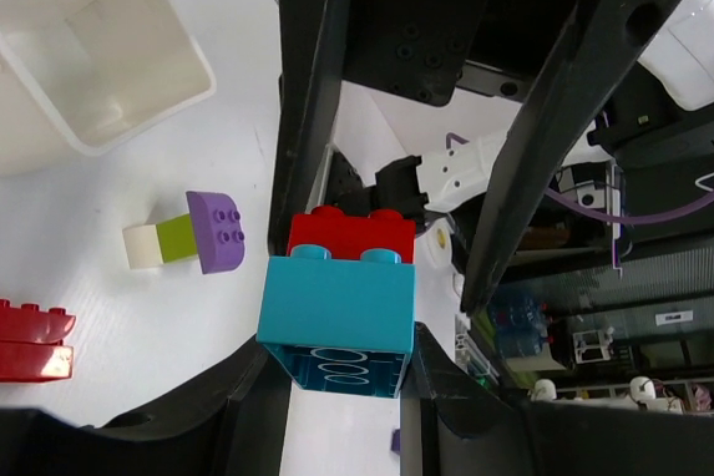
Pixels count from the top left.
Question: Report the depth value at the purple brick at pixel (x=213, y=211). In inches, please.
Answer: 14.2in

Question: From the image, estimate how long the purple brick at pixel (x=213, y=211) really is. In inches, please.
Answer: 2.3in

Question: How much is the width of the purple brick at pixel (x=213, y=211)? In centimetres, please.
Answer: 3.4cm

